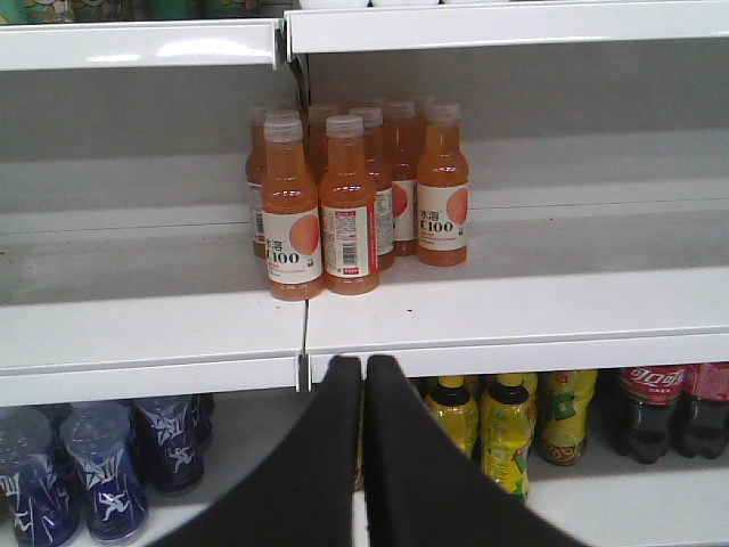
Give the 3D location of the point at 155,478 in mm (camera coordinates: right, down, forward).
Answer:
(-274, 297, 758)

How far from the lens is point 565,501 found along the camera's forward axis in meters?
0.74

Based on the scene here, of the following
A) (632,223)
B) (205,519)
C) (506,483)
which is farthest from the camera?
(632,223)

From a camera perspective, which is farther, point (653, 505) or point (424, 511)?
point (653, 505)

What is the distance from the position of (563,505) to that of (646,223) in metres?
0.41

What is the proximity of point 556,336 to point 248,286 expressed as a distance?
352 millimetres

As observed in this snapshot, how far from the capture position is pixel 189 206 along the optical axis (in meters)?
0.83

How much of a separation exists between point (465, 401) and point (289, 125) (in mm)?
373

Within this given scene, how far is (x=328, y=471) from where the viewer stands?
7.4 centimetres

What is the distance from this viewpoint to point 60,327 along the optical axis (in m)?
0.60

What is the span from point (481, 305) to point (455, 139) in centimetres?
20.2

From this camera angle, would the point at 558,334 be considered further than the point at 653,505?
No

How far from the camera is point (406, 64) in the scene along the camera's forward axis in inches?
30.83

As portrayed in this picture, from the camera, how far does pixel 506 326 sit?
1.882 ft

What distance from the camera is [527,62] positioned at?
0.78 metres

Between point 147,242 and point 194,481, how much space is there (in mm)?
344

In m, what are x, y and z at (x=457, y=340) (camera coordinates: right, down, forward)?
(0.095, 0.084, 0.554)

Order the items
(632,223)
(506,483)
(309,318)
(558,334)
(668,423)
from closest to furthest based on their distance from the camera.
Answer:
(558,334) < (309,318) < (506,483) < (668,423) < (632,223)

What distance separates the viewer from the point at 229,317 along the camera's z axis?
613 millimetres

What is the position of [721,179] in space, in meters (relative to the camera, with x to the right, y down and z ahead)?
(0.549, -0.116, 0.861)

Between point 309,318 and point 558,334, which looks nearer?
point 558,334

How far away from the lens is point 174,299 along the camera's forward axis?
0.66 meters

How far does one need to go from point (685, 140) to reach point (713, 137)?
0.04m
